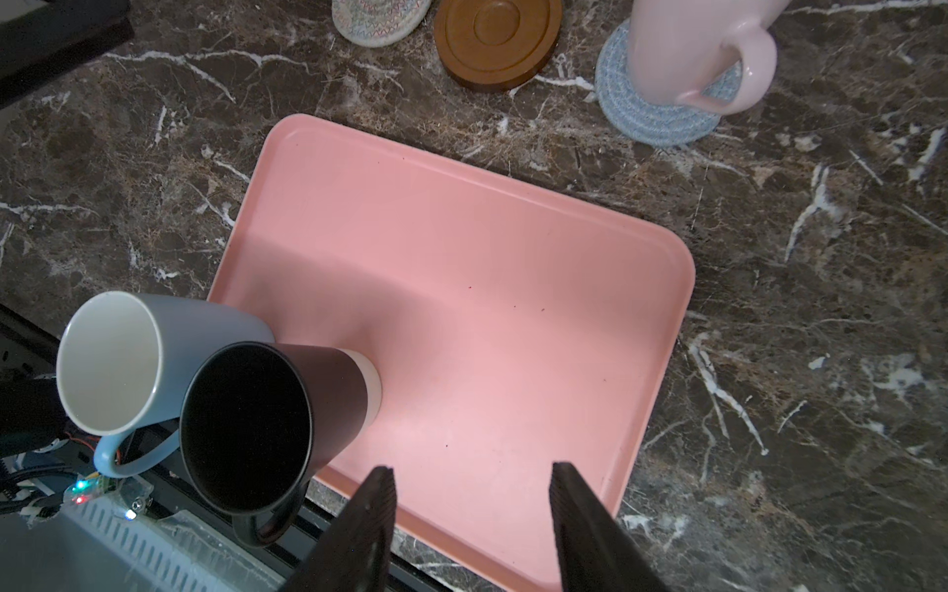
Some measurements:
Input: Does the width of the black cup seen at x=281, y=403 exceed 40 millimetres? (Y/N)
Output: Y.
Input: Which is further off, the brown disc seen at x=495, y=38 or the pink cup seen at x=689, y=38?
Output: brown disc
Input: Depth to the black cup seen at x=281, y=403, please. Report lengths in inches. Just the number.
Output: 10.2
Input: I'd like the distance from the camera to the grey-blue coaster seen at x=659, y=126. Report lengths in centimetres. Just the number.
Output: 25.4
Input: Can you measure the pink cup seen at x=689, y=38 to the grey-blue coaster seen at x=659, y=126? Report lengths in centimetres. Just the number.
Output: 7.5
